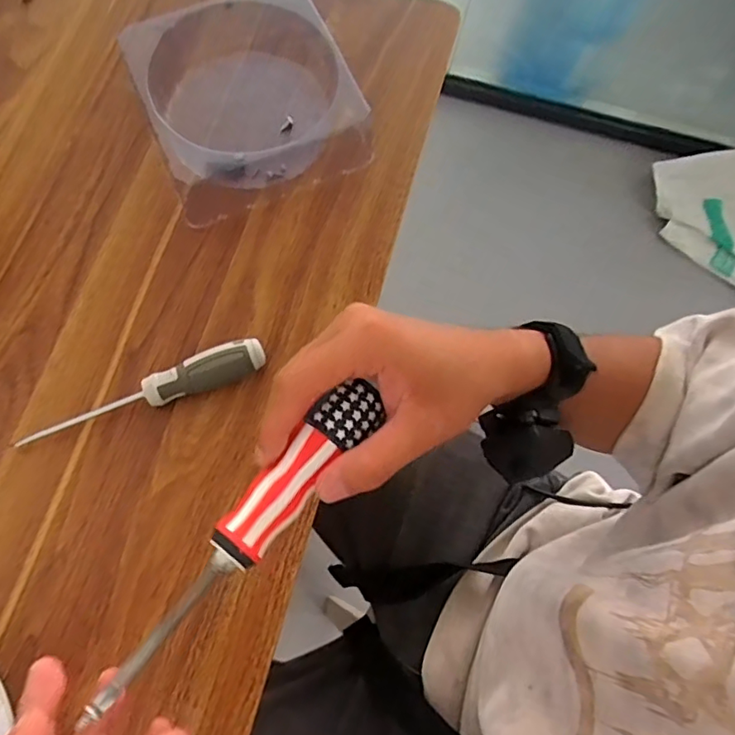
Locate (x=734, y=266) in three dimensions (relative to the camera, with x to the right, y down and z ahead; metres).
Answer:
(0.832, -0.230, 1.321)

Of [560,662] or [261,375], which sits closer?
[560,662]

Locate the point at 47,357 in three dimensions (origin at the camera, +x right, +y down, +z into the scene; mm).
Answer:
(-239, -7, 389)

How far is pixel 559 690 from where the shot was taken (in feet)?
1.098

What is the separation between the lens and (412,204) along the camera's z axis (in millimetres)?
1648

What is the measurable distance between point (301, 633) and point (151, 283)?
2.687 ft

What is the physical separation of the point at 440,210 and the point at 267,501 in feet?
5.036

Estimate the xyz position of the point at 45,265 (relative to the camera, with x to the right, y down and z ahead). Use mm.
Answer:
(-256, -81, 414)

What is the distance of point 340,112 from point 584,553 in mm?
418

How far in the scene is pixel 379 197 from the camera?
46.0 cm

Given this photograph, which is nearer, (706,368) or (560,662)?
(560,662)

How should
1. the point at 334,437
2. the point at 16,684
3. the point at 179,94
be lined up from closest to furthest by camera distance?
the point at 334,437 < the point at 16,684 < the point at 179,94

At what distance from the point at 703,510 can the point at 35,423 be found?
0.437 metres

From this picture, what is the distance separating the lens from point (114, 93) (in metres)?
0.466

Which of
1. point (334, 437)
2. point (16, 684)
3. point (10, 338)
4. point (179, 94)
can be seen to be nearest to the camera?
point (334, 437)

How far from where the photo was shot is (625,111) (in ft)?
4.499

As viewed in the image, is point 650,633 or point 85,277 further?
point 85,277

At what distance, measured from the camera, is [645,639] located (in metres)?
0.272

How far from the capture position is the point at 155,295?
16.23 inches

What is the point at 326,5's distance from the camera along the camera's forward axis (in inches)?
21.00

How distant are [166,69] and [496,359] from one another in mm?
374

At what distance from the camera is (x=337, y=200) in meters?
0.456

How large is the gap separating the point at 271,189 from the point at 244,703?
0.378 metres
